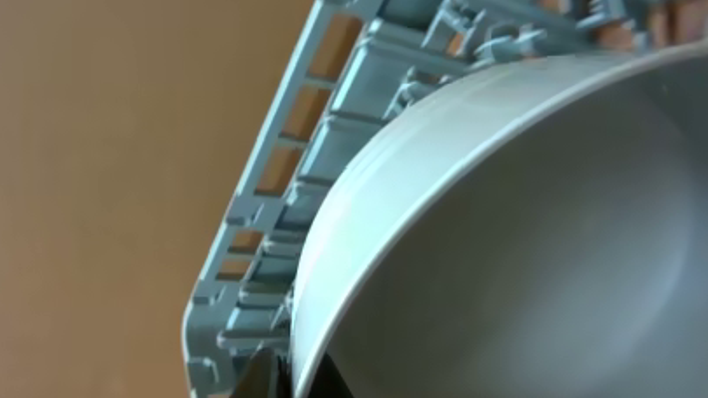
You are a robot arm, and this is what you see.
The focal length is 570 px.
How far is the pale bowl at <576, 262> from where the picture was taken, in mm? approx. 148 mm
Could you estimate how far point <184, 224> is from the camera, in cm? approx. 53 cm
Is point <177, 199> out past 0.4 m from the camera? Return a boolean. true
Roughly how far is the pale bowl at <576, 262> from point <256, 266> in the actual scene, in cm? approx. 37 cm
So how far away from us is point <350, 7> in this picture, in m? approx. 0.37 m
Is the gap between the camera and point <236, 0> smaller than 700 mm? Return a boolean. true
